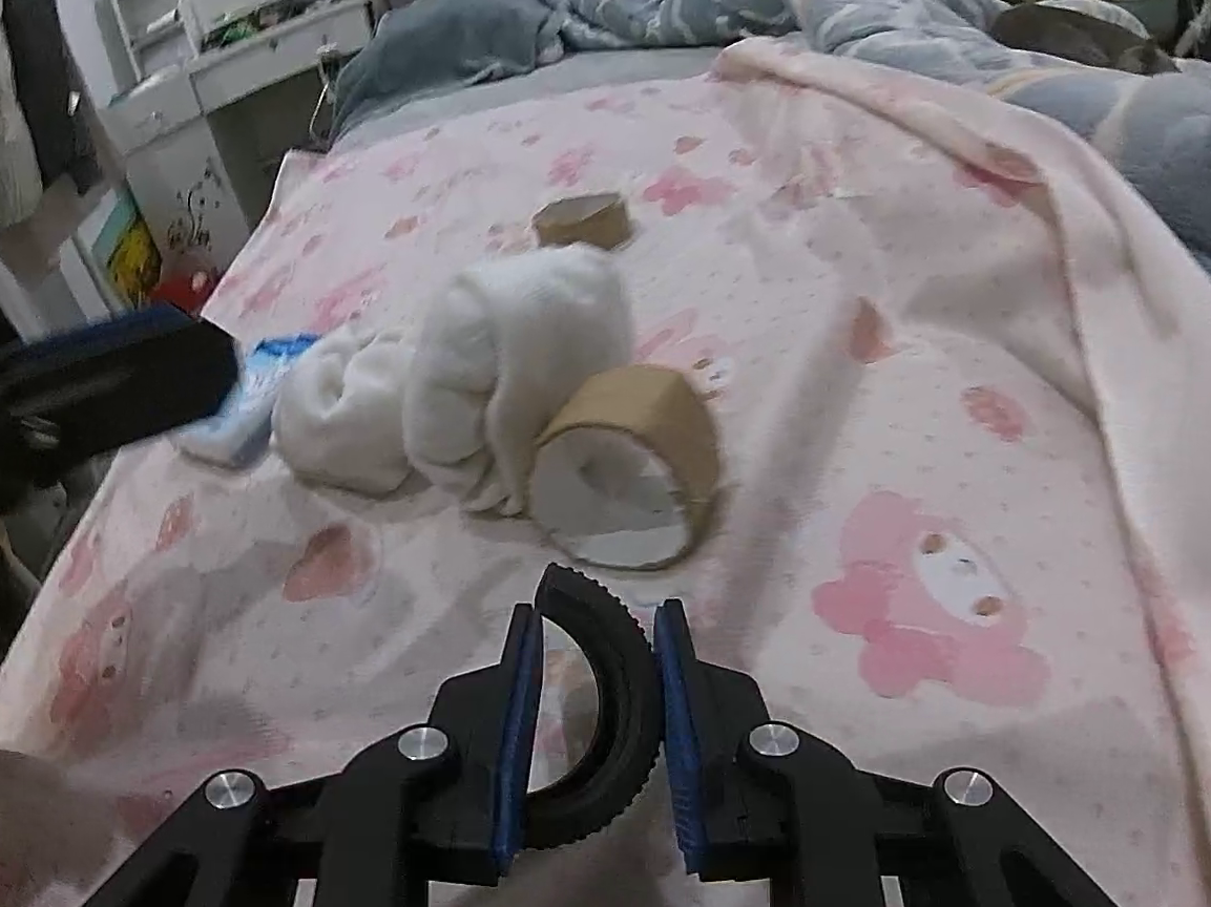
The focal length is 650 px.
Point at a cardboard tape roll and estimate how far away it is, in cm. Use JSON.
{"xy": [625, 476], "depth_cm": 13.8}
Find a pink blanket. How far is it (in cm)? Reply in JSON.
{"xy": [1039, 528], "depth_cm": 14.0}
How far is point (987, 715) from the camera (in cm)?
11.2
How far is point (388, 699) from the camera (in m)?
0.143
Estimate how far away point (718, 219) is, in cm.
29.6
